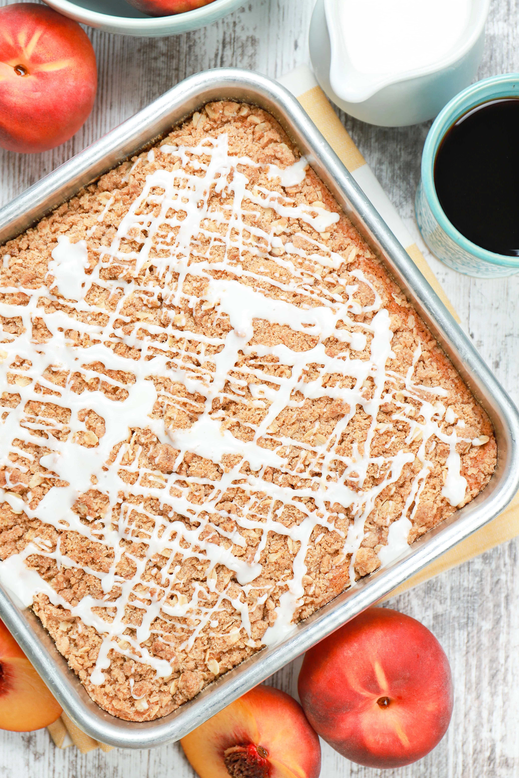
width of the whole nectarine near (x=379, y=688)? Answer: 0.073m
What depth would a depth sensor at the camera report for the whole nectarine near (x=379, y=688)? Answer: 0.390m
